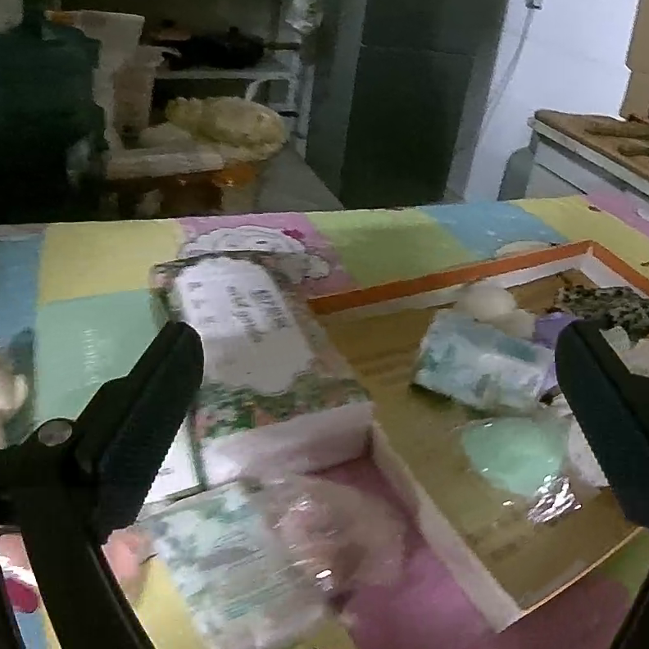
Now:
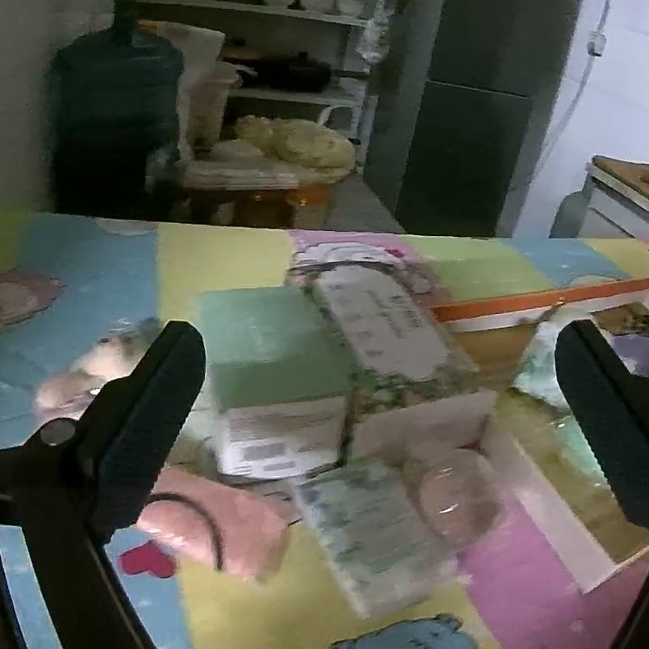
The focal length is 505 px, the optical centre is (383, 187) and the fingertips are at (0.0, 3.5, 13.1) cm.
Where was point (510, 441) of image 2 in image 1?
[394, 456]
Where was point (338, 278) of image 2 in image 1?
[199, 274]
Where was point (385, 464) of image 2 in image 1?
[244, 491]
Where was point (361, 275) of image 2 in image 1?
[226, 269]
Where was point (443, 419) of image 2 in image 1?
[310, 436]
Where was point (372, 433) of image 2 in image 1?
[226, 456]
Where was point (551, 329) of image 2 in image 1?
[447, 318]
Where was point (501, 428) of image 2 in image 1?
[385, 442]
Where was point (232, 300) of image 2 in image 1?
[78, 309]
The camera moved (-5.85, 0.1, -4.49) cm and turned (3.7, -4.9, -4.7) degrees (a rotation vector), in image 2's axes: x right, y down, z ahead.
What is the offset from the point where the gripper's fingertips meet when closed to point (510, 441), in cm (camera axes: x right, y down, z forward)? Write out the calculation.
In image 1: (394, 456)
Lens distortion: too large to triangulate
Depth by eye ≈ 25.0 cm
Right of the camera ≈ 7.1 cm
Down from the camera ≈ 14.2 cm
From the fingertips = (right, down, depth) - fingertips = (7.1, 14.2, 25.0) - (0.0, 3.5, 13.1) = (7.1, 10.7, 11.9) cm
Between the fingers? no
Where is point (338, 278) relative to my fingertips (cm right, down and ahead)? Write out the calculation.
In image 1: (199, 274)
Lens distortion: too large to triangulate
Depth by eye ≈ 32.9 cm
Right of the camera = (x - centre x) · depth / focal length = (338 - 383) · 32.9 / 505 = -2.9 cm
Down from the camera = (y - centre y) · depth / focal length = (278 - 187) · 32.9 / 505 = 5.9 cm
From the fingertips = (right, down, depth) - fingertips = (-2.9, 5.9, 32.9) - (0.0, 3.5, 13.1) = (-2.9, 2.4, 19.8) cm
Between the fingers? no
